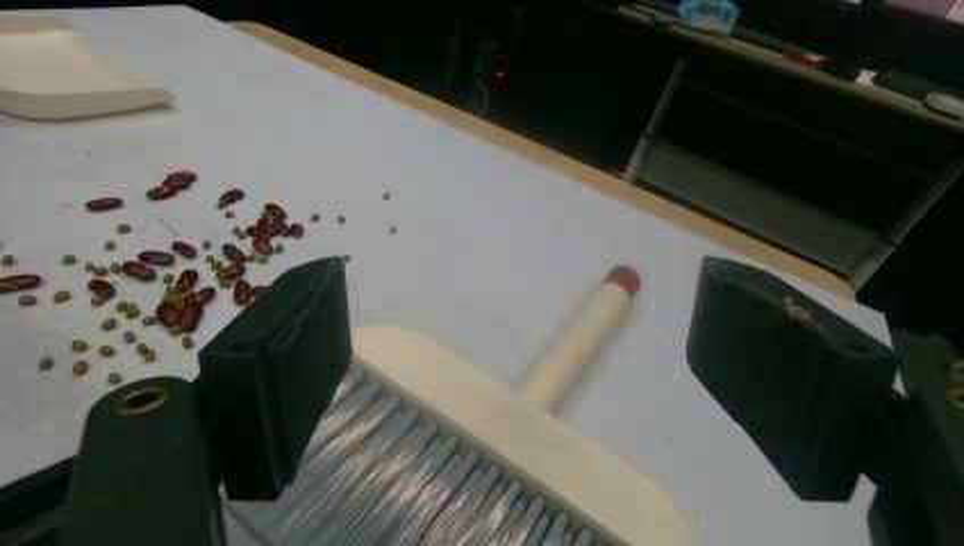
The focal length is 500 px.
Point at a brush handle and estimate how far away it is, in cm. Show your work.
Position in the image: (564, 362)
Edge pixels: (567, 326), (600, 351)
Size in the image = √((600 − 567)² + (351 − 326)²) = 41 px
Actual size ≈ 2.2 cm
Distance = focal length × actual size / size in the image = 500 × 2.2 / 41 = 26.8 cm
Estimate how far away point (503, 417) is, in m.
0.197
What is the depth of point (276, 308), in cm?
7.5
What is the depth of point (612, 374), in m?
0.267
